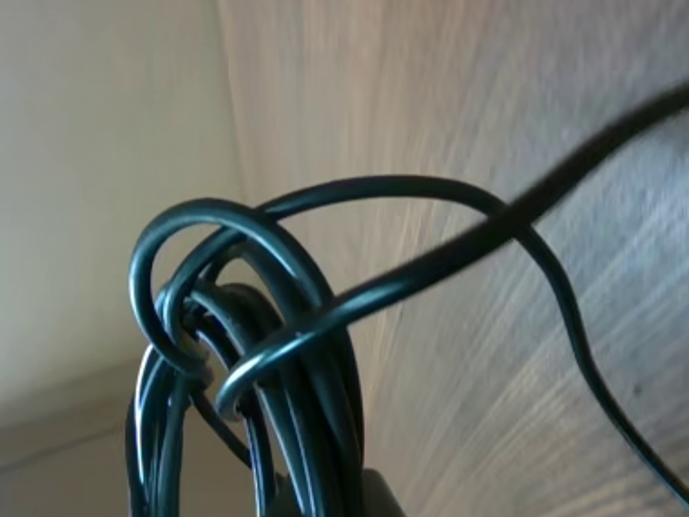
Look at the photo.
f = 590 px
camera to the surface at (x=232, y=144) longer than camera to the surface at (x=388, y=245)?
yep
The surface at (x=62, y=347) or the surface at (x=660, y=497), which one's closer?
the surface at (x=660, y=497)
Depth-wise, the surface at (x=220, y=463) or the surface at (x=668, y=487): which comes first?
the surface at (x=668, y=487)
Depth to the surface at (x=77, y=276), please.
79.0 cm
